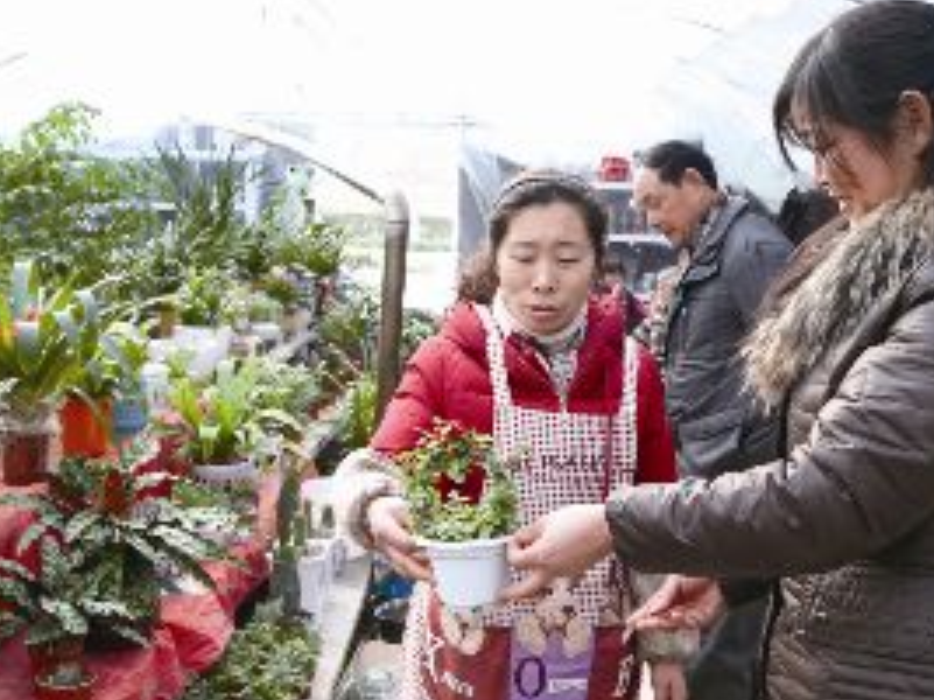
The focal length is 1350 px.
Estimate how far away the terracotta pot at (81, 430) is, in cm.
318.6
